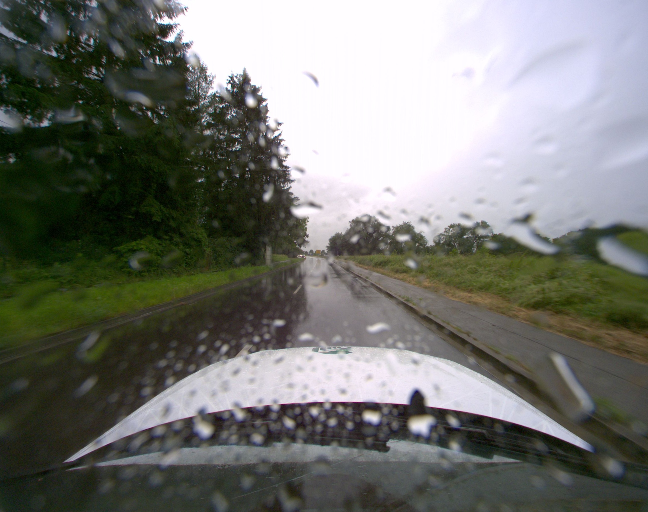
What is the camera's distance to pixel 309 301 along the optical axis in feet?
26.1

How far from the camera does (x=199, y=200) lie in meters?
16.8

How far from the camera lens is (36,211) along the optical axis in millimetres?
12128

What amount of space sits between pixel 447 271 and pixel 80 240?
21608 millimetres

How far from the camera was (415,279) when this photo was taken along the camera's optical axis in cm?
1334

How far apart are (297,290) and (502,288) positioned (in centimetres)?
742

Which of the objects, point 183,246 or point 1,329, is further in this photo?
point 183,246

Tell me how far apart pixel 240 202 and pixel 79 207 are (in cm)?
1281

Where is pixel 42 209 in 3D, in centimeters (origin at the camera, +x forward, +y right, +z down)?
(1130, -1331, -209)

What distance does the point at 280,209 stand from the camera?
31.2 m

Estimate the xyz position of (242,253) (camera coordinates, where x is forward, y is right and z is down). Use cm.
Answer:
(2640, -935, -16)

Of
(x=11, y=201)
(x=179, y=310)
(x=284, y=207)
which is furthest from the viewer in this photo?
(x=284, y=207)

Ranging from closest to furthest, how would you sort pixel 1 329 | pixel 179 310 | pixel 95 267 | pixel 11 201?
pixel 1 329 → pixel 179 310 → pixel 95 267 → pixel 11 201

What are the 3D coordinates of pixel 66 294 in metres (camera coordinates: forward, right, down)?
(5.89, -6.37, 0.95)

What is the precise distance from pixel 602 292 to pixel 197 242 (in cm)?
1930

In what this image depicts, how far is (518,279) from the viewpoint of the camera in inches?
293

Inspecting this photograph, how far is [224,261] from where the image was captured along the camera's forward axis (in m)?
22.4

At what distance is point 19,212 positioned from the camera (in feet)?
35.9

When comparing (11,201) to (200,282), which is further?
(11,201)

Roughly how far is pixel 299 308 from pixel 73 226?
546 inches

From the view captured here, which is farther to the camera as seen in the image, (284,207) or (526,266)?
(284,207)

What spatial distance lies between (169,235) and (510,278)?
17.1 metres

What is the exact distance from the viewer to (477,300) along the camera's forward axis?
7.04m
